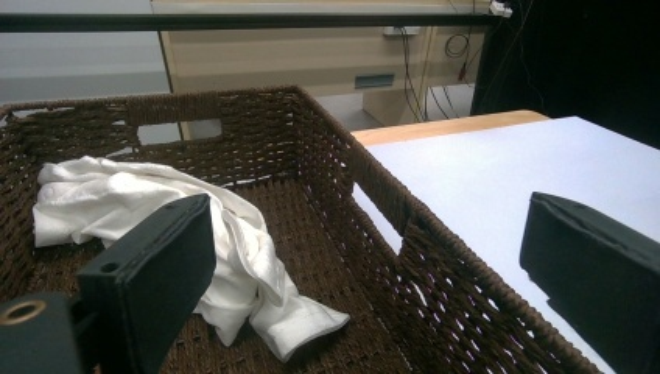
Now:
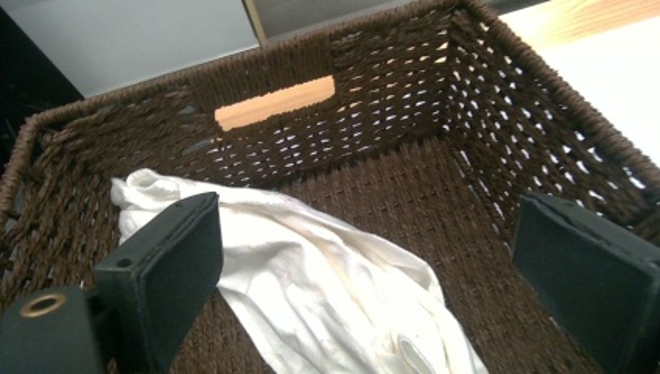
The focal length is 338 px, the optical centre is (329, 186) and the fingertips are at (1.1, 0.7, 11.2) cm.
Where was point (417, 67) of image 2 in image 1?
[274, 125]
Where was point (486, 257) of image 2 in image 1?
[311, 237]
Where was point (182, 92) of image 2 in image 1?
[120, 108]
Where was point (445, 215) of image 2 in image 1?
[290, 217]
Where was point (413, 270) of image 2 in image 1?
[250, 218]
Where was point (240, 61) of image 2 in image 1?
[162, 97]
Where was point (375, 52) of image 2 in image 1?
[247, 109]
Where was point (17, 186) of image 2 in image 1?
out of view
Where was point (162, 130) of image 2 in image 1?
[97, 133]
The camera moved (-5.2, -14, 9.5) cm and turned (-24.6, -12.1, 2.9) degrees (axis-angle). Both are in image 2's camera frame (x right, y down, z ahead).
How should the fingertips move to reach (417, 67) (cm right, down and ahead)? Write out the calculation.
In image 1: (274, 125)
Lens distortion: small
With the camera's turn undone = (274, 125) rotated by (24.6, 12.1, -2.9) degrees = (336, -46)
Disparity in y = -46 - 67 = -113 px
Pixels from centre = -46 - 186 = -232 px
Depth = (focal length * move down - pixels from centre * move ahead) / disparity = (338 * (-14) - (-232) * 9.5) / (-113) = (-4732 - (-2204)) / (-113) = -2528 / (-113) = 22.4 cm
Right of the camera = (x - centre x) * depth / focal length = (417 - 329) * 22.4 / 338 = 5.8 cm
Down from the camera = (y - centre y) * depth / focal length = (67 - 186) * 22.4 / 338 = -7.9 cm
From the fingertips = (right, down, depth) - fingertips = (5.8, -7.9, 22.4) - (1.1, 0.7, 11.2) = (4.7, -8.6, 11.2) cm
Between the fingers? no
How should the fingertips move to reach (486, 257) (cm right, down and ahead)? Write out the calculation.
In image 1: (311, 237)
Lens distortion: small
With the camera's turn undone = (311, 237) rotated by (24.6, 12.1, -2.9) degrees = (383, 87)
Disparity in y = 87 - 257 = -170 px
Pixels from centre = 87 - 186 = -99 px
Depth = (focal length * move down - pixels from centre * move ahead) / disparity = (338 * (-14) - (-99) * 9.5) / (-170) = (-4732 - (-940.5)) / (-170) = -3791.5 / (-170) = 22.3 cm
Right of the camera = (x - centre x) * depth / focal length = (486 - 329) * 22.3 / 338 = 10.4 cm
Down from the camera = (y - centre y) * depth / focal length = (257 - 186) * 22.3 / 338 = 4.7 cm
From the fingertips = (right, down, depth) - fingertips = (10.4, 4.7, 22.3) - (1.1, 0.7, 11.2) = (9.3, 4.0, 11.1) cm
Between the fingers? no
